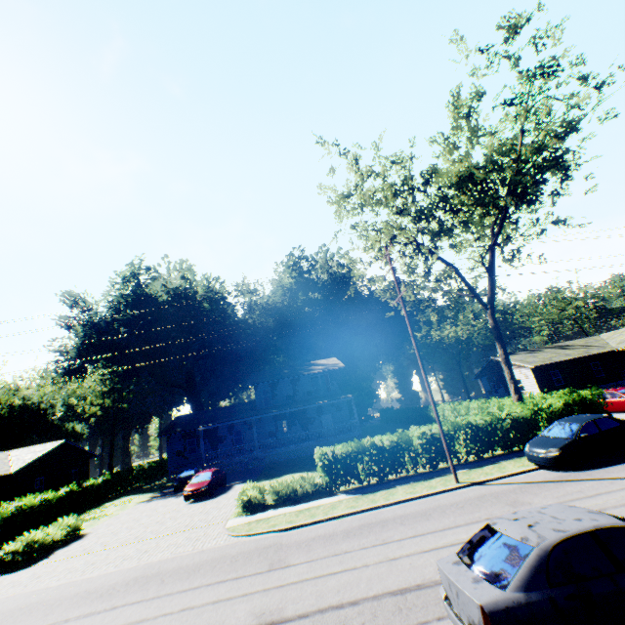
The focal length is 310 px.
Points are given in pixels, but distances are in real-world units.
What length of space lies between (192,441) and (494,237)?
34.7 m

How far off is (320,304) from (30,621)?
50.9m

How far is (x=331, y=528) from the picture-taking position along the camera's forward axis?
38.1 ft

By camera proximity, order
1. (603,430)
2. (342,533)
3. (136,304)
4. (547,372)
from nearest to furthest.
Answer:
(342,533)
(603,430)
(547,372)
(136,304)

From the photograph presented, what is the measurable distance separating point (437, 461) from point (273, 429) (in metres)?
21.6

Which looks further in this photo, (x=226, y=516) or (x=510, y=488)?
(x=226, y=516)

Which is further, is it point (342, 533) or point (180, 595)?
point (342, 533)

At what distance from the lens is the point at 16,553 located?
1500cm

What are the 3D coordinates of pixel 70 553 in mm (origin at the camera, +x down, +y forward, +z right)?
(11940, 15500, -11988)

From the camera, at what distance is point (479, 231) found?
79.6 ft

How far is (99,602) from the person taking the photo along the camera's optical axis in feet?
31.1

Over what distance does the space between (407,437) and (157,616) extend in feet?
42.0

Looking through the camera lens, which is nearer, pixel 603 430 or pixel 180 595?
pixel 180 595

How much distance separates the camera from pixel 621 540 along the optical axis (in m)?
4.72

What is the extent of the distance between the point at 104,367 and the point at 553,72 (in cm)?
6815

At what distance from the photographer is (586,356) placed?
116 ft

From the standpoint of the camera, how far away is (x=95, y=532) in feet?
61.8

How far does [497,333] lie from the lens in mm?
21016

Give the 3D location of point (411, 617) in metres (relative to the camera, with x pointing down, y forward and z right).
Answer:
(5.96, 6.11, 1.94)

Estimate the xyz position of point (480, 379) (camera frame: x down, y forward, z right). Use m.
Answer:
(9.44, 44.09, 23.77)

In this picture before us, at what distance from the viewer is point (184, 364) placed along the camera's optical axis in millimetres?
60906

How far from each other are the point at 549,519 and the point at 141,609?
10.3 metres

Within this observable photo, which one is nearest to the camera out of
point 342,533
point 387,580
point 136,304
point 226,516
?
point 387,580
